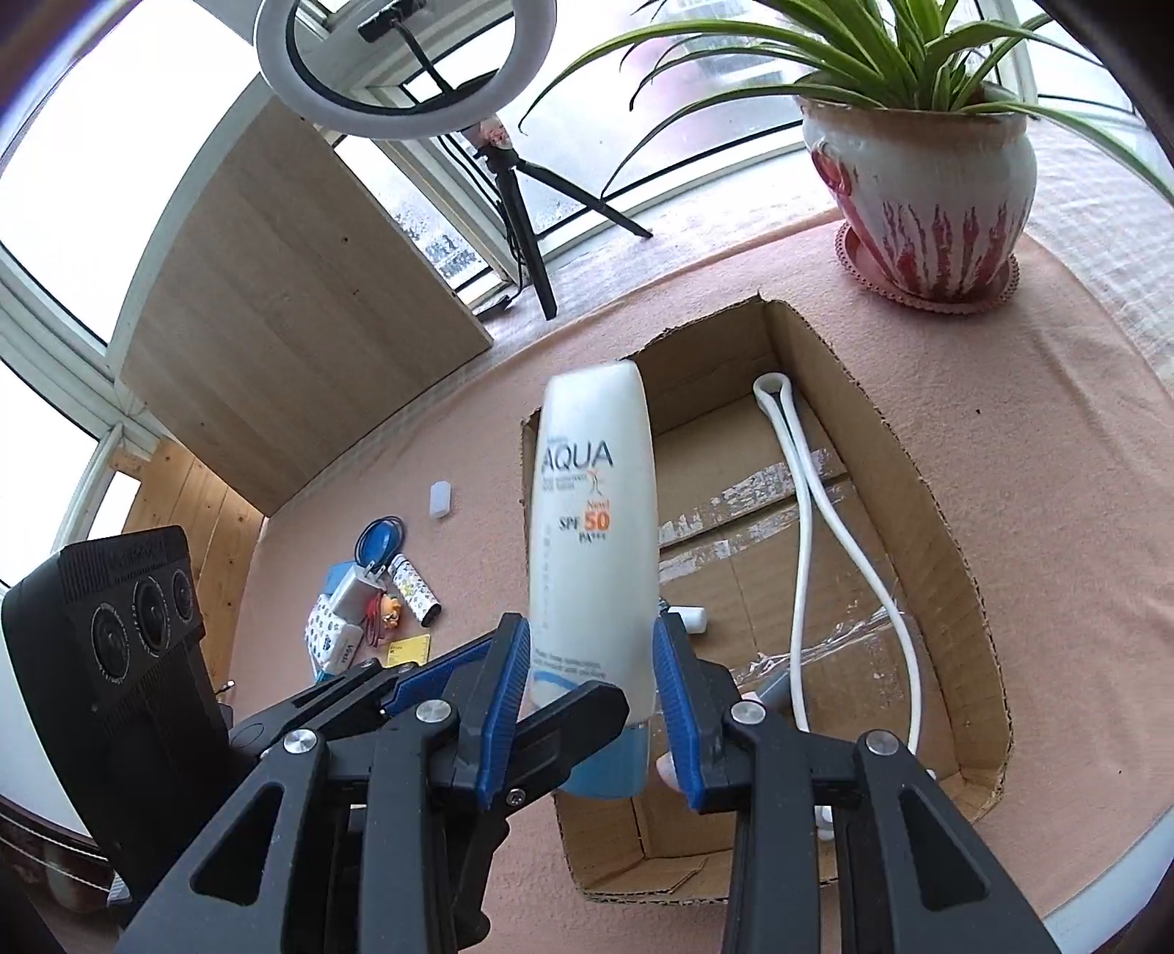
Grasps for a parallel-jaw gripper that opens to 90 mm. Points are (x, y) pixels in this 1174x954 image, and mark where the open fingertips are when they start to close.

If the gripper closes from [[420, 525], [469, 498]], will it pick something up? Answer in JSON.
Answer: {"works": true}

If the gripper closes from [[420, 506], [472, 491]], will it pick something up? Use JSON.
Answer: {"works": true}

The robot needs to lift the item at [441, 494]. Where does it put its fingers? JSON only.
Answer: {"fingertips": [[421, 516], [470, 486]]}

